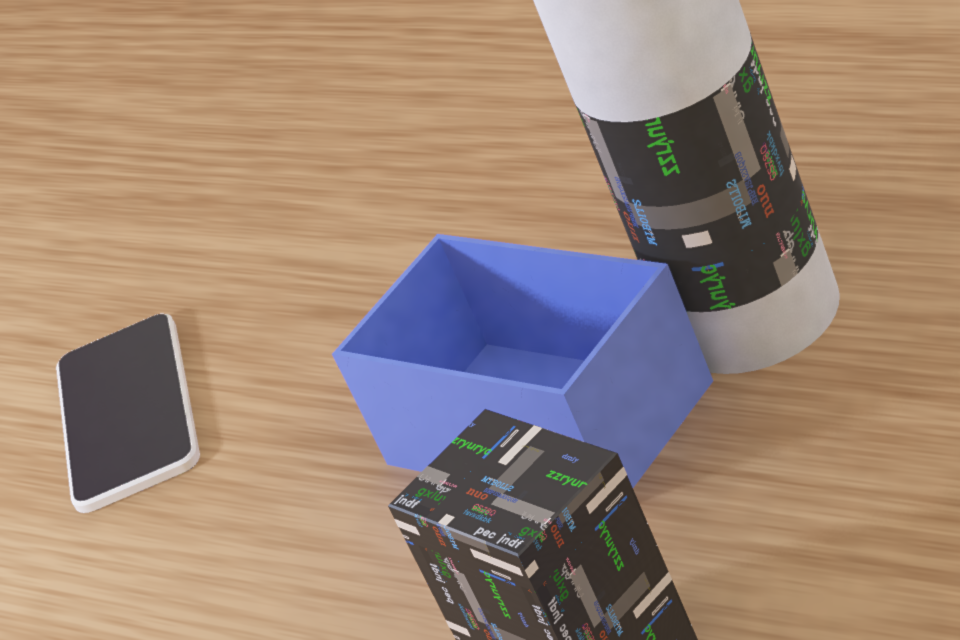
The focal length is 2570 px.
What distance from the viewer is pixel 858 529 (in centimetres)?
114.0

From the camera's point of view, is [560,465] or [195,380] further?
[195,380]

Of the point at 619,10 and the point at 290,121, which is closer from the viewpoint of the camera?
the point at 619,10

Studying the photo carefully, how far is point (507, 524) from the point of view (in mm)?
1025

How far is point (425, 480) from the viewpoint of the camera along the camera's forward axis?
3.497 ft

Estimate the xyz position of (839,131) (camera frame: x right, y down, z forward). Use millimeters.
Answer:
(194, -102, 1387)

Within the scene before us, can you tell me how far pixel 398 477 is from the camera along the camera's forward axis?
4.222 ft

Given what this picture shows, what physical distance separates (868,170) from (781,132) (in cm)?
14.8

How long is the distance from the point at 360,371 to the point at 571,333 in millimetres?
114

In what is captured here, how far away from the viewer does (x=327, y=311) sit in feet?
4.68

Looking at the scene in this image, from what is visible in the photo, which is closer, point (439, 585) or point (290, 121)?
point (439, 585)

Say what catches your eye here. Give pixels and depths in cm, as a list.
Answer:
- bin [525,341]: 132.1 cm

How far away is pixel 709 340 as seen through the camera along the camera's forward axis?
124.8 centimetres

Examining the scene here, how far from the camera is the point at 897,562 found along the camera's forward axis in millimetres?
1116

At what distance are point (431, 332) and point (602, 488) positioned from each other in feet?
0.95

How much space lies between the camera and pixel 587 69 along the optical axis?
1.16 metres

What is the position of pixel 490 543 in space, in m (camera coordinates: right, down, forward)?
(0.004, 0.089, 1.020)

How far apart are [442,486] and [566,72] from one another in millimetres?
226
